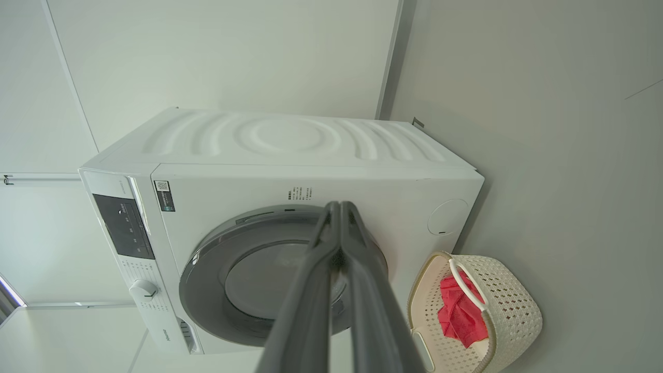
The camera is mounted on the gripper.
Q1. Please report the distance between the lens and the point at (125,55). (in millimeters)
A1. The camera is 811 mm from the point at (125,55).

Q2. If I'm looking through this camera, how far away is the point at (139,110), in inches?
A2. 35.6 in, roughly.

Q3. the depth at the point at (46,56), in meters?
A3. Looks like 0.769 m.

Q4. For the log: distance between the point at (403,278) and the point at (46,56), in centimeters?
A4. roughly 128.3 cm

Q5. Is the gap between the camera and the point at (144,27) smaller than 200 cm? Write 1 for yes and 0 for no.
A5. 1

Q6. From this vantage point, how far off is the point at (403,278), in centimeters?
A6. Maybe 65.0 cm.

